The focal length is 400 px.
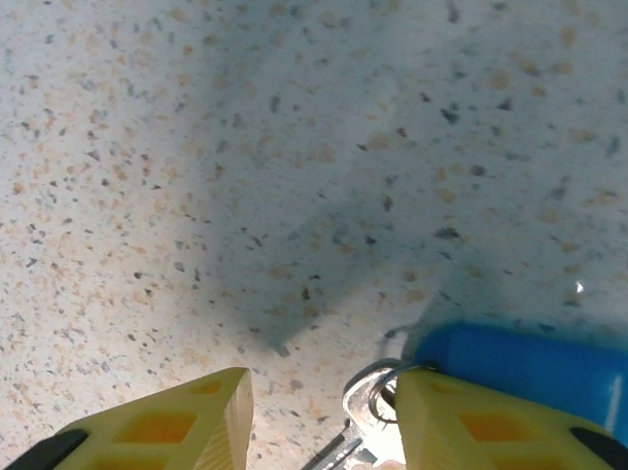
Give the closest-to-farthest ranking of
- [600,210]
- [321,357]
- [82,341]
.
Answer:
[600,210], [321,357], [82,341]

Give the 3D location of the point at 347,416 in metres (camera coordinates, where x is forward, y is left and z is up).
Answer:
(0.101, -0.008, -0.046)

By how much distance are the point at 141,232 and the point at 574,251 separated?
0.10 metres

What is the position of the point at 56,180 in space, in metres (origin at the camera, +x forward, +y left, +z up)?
(0.107, 0.068, 0.014)

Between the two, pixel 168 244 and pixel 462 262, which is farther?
pixel 168 244

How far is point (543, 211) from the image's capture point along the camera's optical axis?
0.238 ft

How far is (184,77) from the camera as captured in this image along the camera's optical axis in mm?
86

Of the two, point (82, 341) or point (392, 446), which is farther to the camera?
point (82, 341)

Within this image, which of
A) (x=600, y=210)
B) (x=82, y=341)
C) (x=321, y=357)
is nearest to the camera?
(x=600, y=210)

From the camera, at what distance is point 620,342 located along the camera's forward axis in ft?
0.25

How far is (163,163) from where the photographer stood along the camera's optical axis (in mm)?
95

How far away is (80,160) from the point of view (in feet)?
0.34

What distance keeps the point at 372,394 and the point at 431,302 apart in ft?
0.09

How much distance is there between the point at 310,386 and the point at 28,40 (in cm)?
10.8

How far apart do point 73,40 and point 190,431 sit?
8.8 centimetres

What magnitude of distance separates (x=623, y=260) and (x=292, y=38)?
0.07m

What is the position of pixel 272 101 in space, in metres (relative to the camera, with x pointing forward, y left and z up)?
(0.082, 0.008, 0.027)

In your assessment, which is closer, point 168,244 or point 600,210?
point 600,210

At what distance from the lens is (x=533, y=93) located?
0.07 m

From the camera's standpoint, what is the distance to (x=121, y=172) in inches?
3.90

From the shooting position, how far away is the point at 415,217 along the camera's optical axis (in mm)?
80

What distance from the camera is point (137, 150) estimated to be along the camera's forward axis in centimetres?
9.6

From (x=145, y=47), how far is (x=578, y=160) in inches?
3.49
